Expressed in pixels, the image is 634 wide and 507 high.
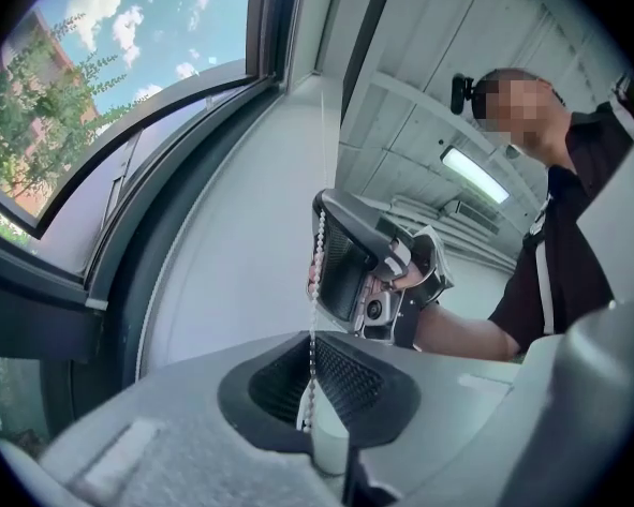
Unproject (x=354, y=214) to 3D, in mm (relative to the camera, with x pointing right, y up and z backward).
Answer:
(33, 34, -139)

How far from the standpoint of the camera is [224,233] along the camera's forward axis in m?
0.222

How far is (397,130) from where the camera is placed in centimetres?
124.8

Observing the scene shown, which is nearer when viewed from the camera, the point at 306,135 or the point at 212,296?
the point at 212,296

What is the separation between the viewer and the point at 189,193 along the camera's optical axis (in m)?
0.206

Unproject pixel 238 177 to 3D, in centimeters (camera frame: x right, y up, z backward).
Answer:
(-14.5, 14.3, -26.7)

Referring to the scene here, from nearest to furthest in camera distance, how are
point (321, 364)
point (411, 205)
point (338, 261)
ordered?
point (321, 364) → point (338, 261) → point (411, 205)

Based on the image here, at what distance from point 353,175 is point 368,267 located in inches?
77.09

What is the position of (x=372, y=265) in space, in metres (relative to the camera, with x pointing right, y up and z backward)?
(0.060, -0.013, -0.169)

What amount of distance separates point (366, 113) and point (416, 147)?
24.87 inches

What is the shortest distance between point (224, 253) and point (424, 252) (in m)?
0.250

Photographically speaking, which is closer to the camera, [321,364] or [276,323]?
[321,364]

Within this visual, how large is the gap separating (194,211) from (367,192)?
2153 millimetres

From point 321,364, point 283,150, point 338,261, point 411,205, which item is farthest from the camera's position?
point 411,205

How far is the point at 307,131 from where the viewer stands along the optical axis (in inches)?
14.68

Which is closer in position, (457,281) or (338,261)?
(338,261)

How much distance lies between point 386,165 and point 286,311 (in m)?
1.971

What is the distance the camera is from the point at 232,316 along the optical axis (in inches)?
7.16

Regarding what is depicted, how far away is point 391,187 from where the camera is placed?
189.2 centimetres

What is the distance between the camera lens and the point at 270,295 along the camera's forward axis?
20.3cm

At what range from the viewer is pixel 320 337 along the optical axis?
9.6 cm

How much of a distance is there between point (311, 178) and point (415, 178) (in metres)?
1.991

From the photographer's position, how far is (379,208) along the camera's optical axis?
1.780 meters
